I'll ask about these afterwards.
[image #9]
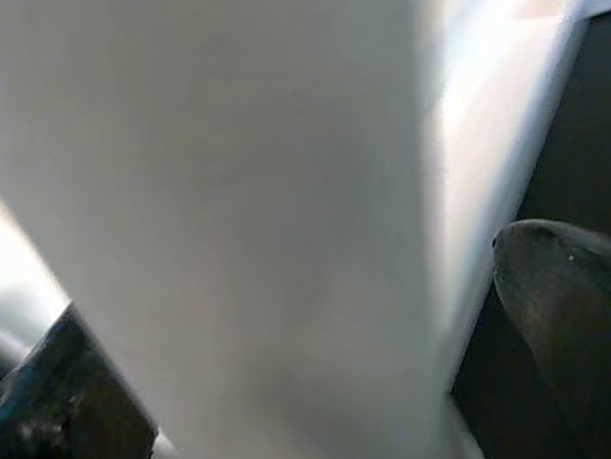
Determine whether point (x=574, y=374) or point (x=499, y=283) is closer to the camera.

Point (x=574, y=374).

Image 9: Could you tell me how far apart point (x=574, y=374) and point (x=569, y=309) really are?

0.9 centimetres.

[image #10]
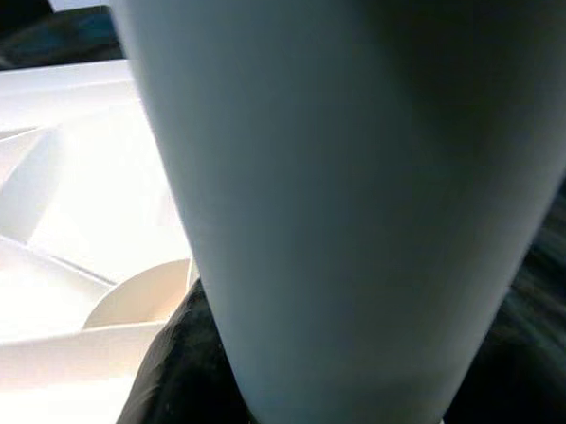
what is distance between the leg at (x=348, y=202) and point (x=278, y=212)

0.9 centimetres.

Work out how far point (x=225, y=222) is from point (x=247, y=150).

1.2 centimetres.

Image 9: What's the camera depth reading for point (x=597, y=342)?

7.5 centimetres.

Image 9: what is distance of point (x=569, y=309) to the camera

8.1 centimetres.

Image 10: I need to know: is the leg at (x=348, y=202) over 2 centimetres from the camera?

Yes.

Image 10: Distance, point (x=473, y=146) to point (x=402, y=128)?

0.9 centimetres.

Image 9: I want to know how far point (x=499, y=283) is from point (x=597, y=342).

2.7 centimetres.

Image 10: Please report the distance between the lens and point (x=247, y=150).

4.5 centimetres.

